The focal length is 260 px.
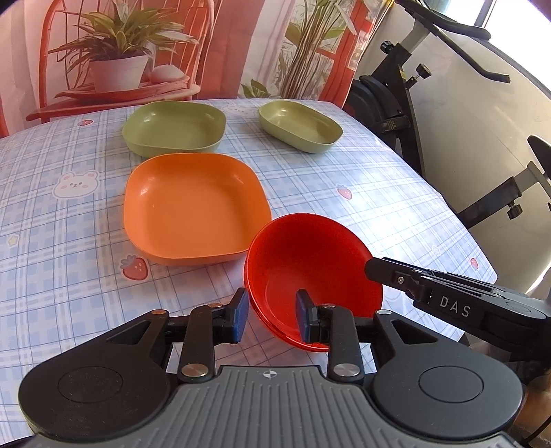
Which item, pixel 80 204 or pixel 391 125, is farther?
pixel 391 125

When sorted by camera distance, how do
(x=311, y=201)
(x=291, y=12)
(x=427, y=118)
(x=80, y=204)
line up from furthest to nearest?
(x=427, y=118) → (x=291, y=12) → (x=311, y=201) → (x=80, y=204)

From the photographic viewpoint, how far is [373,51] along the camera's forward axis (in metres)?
0.956

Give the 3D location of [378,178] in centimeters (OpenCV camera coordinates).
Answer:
(19.7, -9.8, 43.1)

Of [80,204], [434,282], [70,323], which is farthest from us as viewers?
[80,204]

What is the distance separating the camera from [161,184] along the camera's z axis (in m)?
0.272

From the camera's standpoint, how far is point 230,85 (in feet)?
2.051

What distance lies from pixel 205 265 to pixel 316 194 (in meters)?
0.187

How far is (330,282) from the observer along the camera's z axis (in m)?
0.219

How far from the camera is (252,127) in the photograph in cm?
42.2

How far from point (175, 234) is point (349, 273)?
17.0 centimetres

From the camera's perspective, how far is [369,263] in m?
0.194

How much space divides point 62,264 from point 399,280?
0.297m

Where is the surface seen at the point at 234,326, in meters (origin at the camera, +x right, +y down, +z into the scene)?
(-0.014, 0.036, 0.093)

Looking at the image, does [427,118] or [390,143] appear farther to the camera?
[427,118]

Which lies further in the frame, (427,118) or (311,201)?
(427,118)

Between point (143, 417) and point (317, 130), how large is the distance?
506 millimetres

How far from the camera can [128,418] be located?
3.8 centimetres

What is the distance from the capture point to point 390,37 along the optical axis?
2.772 feet

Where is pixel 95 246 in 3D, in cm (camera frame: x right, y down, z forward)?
(-17.4, 1.4, 21.3)

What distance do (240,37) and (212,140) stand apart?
1.297 ft

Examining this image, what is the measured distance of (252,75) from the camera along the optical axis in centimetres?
62.3

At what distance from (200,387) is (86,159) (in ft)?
1.167
